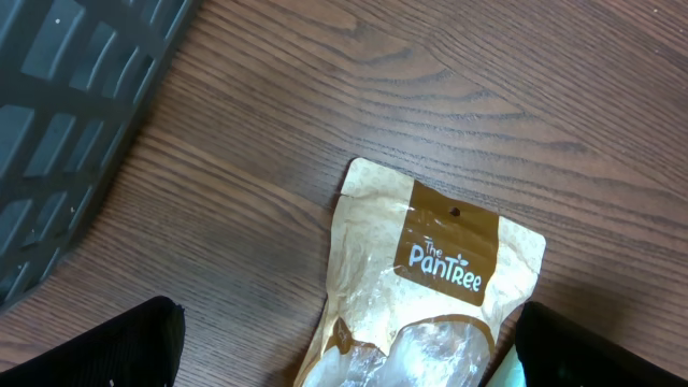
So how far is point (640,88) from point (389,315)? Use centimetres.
approx 24.3 cm
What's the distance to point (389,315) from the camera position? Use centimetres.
21.1 cm or so.
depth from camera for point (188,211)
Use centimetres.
About 22.8 cm from the camera.
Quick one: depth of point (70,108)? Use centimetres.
Estimated at 13.8 cm.
